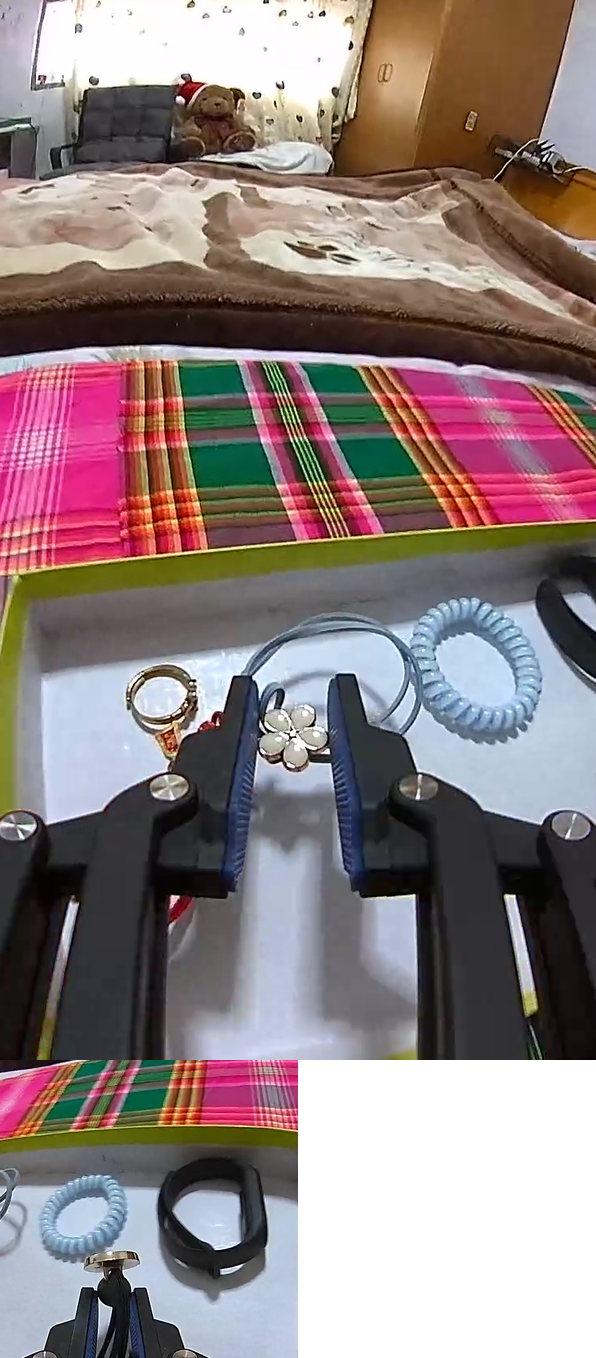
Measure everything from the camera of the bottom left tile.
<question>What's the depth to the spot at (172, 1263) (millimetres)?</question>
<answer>Approximately 149 mm.</answer>
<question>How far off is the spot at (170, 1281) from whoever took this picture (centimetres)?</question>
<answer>Approximately 14.4 cm.</answer>
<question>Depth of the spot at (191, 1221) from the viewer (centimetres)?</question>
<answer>Approximately 16.2 cm.</answer>
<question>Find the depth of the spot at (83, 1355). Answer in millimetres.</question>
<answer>Approximately 76 mm.</answer>
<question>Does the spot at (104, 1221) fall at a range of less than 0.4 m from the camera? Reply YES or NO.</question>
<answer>YES.</answer>
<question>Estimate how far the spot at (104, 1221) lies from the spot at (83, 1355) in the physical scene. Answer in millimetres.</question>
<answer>Approximately 95 mm.</answer>
